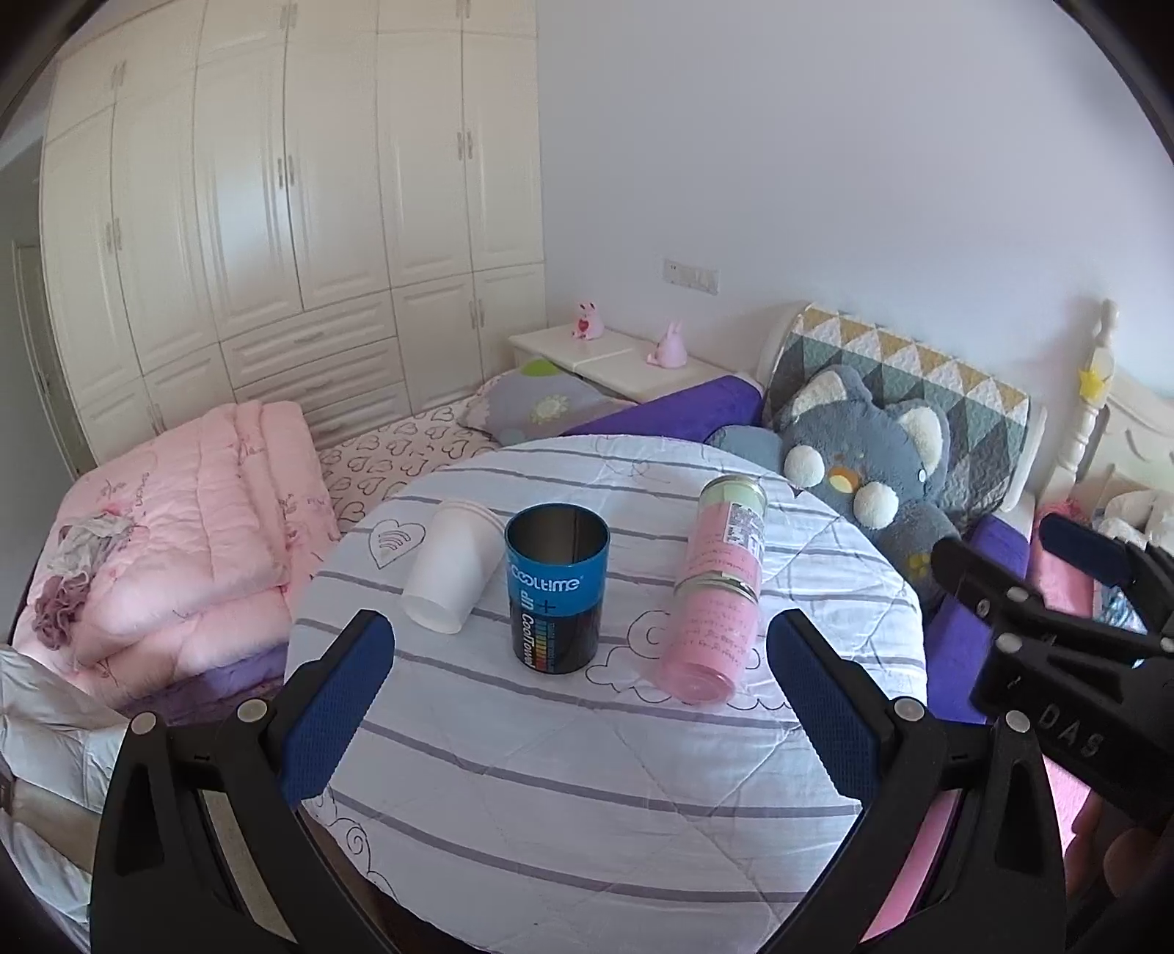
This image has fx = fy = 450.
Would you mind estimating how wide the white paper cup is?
Best guess: 60 mm.
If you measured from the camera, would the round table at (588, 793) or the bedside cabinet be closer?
The round table, it seems.
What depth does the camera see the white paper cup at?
Approximately 326 mm.
